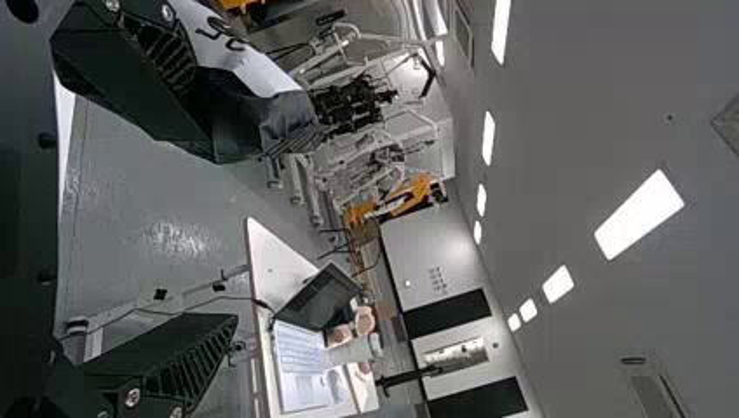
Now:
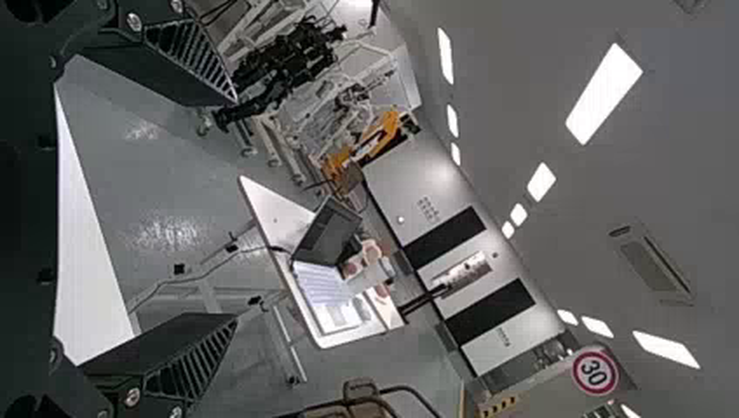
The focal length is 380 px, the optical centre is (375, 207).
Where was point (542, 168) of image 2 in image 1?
[563, 271]
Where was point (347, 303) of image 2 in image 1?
[322, 376]
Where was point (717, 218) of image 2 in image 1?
out of view
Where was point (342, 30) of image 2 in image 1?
[393, 94]
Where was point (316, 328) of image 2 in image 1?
[276, 404]
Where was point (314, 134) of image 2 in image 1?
[343, 182]
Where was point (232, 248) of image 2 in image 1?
[220, 287]
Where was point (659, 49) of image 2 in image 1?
[705, 187]
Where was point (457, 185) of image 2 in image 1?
[472, 263]
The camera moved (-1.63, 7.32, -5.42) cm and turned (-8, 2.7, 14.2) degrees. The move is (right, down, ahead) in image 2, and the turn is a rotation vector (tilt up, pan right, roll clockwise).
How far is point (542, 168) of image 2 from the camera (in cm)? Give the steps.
Match in image 1: (563, 271)
Lens distortion: small
Without the rotation = (563, 271) rotated by (8, -2.7, -14.2) degrees = (544, 173)
Parallax in y = 173 − 168 = 5 px, too small to triangulate
Depth by eye ≈ 472.3 cm
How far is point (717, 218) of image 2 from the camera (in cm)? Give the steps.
Match in image 1: out of view, so can't triangulate
Depth by eye ≈ 252.0 cm
